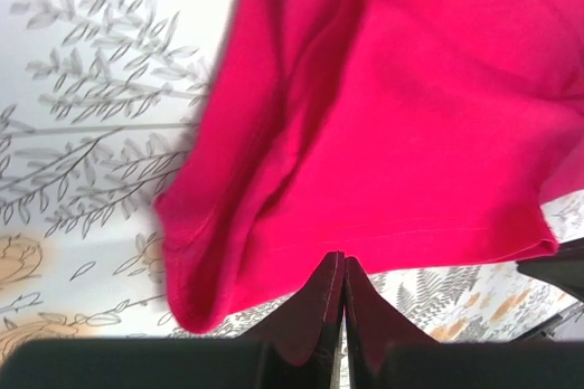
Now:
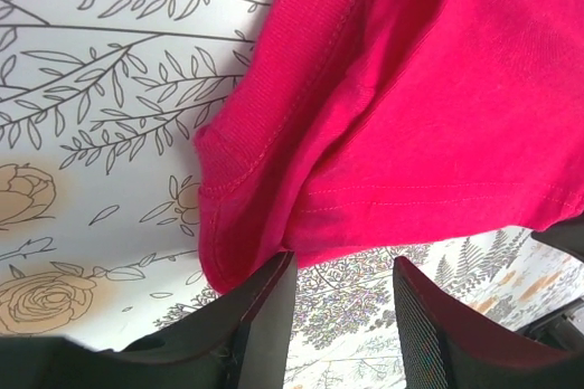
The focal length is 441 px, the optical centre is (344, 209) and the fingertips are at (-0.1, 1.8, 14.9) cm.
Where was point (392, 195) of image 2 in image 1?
[333, 234]
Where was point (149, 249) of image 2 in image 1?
[123, 297]
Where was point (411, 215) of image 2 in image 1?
[353, 250]
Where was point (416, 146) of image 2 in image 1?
[348, 193]
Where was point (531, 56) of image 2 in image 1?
[436, 114]
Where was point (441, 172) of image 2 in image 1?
[375, 213]
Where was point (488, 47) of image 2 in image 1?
[394, 112]
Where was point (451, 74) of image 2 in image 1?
[366, 134]
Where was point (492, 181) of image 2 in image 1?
[428, 216]
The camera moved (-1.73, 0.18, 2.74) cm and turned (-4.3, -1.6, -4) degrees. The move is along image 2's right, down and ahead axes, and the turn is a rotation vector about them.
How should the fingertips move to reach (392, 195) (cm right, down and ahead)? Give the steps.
Match in image 1: (333, 234)
Lens distortion: small
Without the rotation = (333, 234) rotated by (4.3, 1.6, 4) degrees = (345, 201)
Shift in x = 345 - 392 = -47 px
Pixels from centre = 345 - 344 = 1 px
Depth = (focal length × move right - pixels from centre × move ahead) / shift = (441 × (-1.73) - 1 × 2.74) / (-47) = (-762.93 - 2.74) / (-47) = -765.67 / (-47) = 16.3 cm
Right of the camera = (x - centre x) × depth / focal length = (392 - 344) × 16.3 / 441 = 1.8 cm
Down from the camera = (y - centre y) × depth / focal length = (195 - 209) × 16.3 / 441 = -0.5 cm
Offset = (right, down, depth) - fingertips = (1.8, -0.5, 16.3) - (-0.1, 1.8, 14.9) = (1.9, -2.3, 1.4) cm
Between the fingers? no
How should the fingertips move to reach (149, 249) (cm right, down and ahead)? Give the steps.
Match in image 1: (123, 297)
Lens distortion: small, but the shift is too small to rely on once the turn is undone
Estimated depth ≈ 13.3 cm
Right of the camera = (x - centre x) × depth / focal length = (149 - 344) × 13.3 / 441 = -5.9 cm
Down from the camera = (y - centre y) × depth / focal length = (249 - 209) × 13.3 / 441 = 1.2 cm
Offset = (right, down, depth) - fingertips = (-5.9, 1.2, 13.3) - (-0.1, 1.8, 14.9) = (-5.8, -0.6, -1.6) cm
Between the fingers? no
